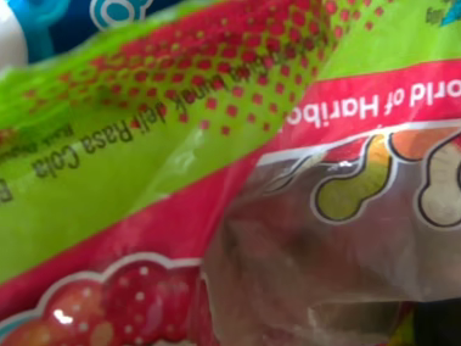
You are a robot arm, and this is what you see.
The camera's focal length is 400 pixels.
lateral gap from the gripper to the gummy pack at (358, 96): right: 2.4 centimeters
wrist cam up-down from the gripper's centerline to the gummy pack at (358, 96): up: 5.1 centimeters
